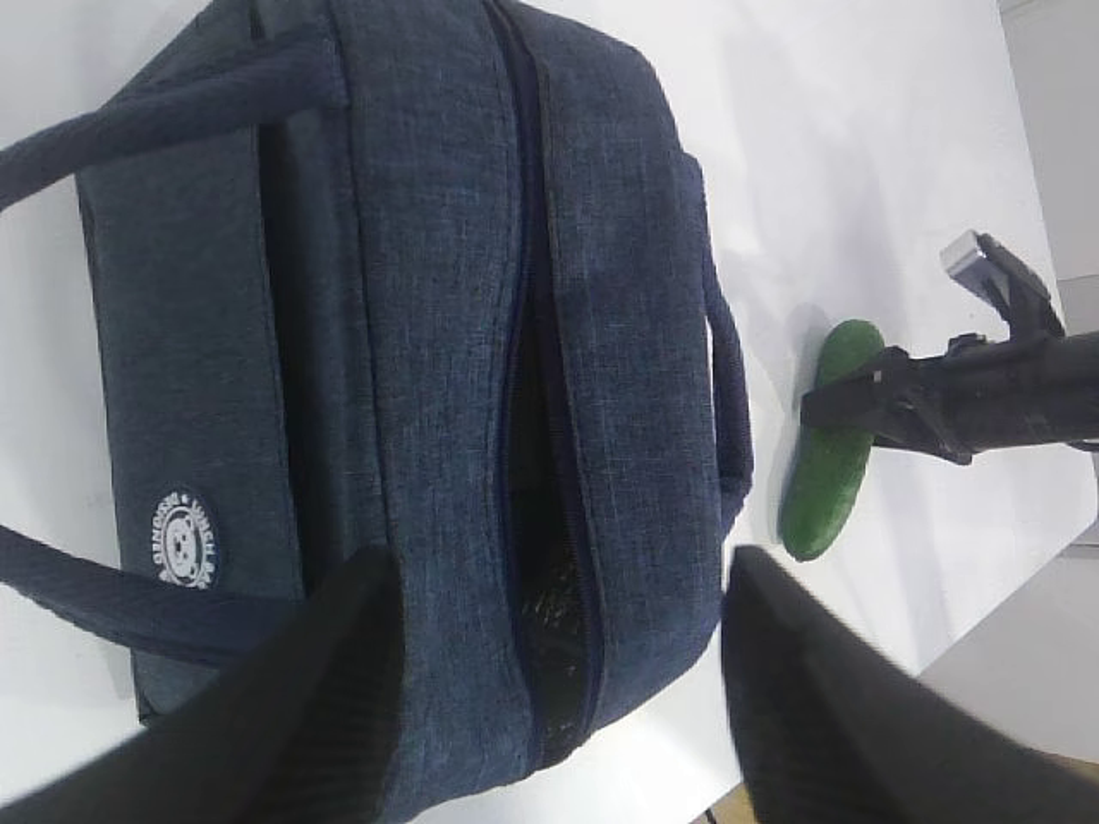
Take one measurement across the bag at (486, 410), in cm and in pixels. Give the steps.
Real span ~ 23.0 cm
Endpoints: (107, 410), (746, 410)
Apparent span = 746 - 107 = 639 px
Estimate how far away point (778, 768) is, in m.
0.096
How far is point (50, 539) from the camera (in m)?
0.307
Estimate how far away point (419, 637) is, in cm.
18.5
